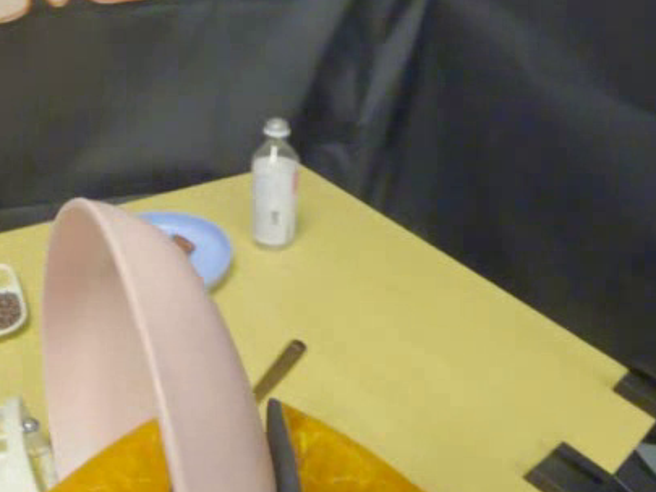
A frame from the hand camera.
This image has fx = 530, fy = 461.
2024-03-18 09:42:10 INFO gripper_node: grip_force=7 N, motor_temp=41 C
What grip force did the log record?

7 N

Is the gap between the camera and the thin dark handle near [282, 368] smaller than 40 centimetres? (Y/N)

N.

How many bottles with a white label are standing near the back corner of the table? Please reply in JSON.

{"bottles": 1}

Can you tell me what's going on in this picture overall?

A pink bowl is tilted up on its side in front of the camera, apparently held by a gripper with orange parts. Behind it is a yellow tabletop with a bottle, a plate and a few other items. Dark sheeting hangs around the back of the table.

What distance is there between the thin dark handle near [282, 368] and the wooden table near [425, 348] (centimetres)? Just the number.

16.4

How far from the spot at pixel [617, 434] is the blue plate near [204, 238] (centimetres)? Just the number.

61.2

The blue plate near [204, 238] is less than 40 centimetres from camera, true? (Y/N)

N.

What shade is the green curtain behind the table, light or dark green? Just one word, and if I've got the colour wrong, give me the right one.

Black

